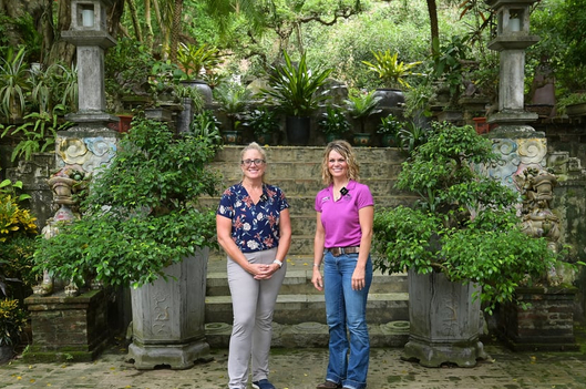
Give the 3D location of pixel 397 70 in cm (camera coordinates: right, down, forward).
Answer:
(219, -261, 1181)

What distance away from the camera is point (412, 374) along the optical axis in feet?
13.5

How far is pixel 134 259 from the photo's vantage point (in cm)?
381

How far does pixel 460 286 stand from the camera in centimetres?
422

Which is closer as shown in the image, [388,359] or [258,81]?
[388,359]

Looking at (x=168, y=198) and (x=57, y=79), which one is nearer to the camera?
(x=168, y=198)

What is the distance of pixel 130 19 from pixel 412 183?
14.0 metres

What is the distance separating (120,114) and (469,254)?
14.8 ft

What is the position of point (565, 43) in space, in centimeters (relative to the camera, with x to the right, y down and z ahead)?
(339, -188, 697)

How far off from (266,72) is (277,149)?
4.82m

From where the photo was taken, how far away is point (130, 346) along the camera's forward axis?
4.48m

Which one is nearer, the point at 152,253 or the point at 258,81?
the point at 152,253

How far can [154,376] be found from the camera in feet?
13.6

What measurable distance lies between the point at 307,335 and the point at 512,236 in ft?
6.16

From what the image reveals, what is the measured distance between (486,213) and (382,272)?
88 cm

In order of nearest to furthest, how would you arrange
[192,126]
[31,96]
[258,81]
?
[31,96] → [192,126] → [258,81]

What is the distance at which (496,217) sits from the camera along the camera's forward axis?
4101mm

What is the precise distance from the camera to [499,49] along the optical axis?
5364mm

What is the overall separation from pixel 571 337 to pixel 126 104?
5.76m

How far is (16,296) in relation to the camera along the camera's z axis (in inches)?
194

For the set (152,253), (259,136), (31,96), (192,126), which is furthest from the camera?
(259,136)

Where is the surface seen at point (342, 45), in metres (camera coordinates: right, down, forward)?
(1.61, -4.77, 18.11)

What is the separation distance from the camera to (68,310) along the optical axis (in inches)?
178
